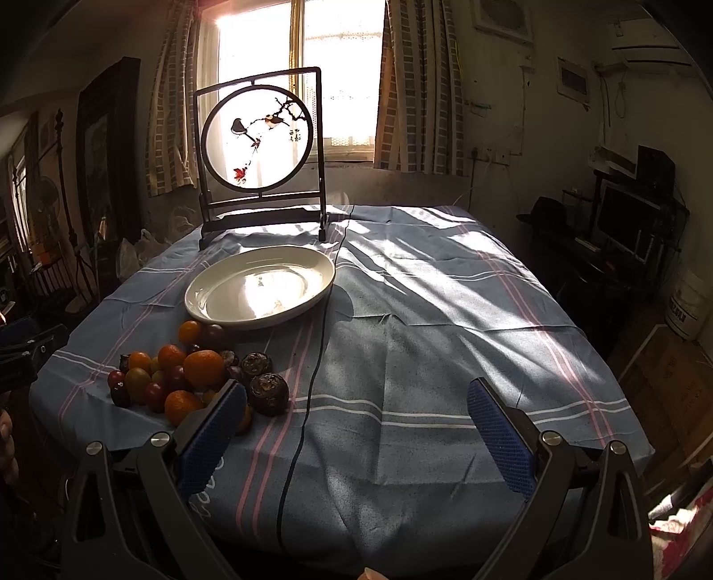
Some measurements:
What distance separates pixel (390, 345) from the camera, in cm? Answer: It's roughly 33.5 centimeters from the lens.
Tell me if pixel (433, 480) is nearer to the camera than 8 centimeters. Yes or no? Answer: No.
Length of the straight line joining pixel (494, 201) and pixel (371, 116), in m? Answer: Approximately 0.785 meters.
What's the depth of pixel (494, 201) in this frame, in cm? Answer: 127.2 centimeters or so.
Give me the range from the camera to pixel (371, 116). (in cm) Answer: 114.9 centimeters or so.
